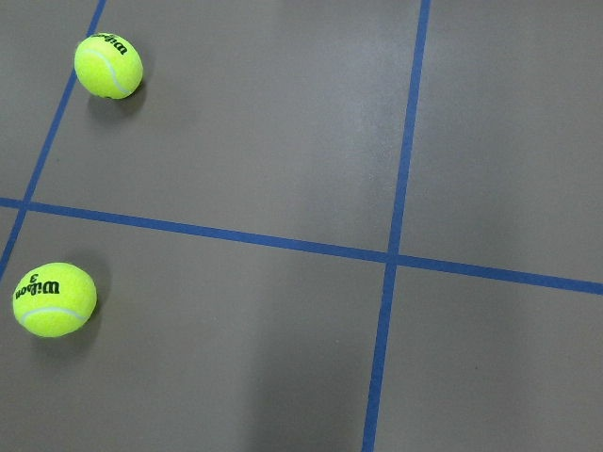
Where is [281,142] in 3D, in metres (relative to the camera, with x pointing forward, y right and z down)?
(0.461, -0.022, -0.087)

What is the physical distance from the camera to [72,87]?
1.707ft

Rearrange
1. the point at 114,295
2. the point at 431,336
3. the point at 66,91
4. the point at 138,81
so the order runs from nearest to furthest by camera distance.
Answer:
the point at 431,336 → the point at 114,295 → the point at 138,81 → the point at 66,91

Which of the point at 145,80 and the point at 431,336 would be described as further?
the point at 145,80

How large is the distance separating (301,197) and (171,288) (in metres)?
0.158

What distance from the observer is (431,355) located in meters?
0.382

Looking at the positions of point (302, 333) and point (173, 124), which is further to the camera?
point (173, 124)

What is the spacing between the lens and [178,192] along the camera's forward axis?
461 millimetres

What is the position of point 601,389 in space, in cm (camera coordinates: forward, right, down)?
(35.7, 24.8, 13.6)

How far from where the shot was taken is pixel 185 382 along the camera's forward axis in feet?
1.326

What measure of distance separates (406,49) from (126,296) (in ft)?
1.287

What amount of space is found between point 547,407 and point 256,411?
0.246m

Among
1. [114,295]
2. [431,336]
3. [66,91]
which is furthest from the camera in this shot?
[66,91]

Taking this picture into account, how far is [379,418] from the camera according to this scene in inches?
14.70

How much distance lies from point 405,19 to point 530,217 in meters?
0.255

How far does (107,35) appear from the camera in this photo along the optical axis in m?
0.458

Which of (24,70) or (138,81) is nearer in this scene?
(138,81)

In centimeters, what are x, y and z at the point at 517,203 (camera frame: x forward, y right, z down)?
(40.9, 20.3, -1.9)

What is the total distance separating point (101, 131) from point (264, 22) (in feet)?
0.744

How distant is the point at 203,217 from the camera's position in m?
0.449

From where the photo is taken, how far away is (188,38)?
1.694ft

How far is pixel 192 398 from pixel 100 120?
0.326 meters

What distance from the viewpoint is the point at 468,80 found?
45.1 cm
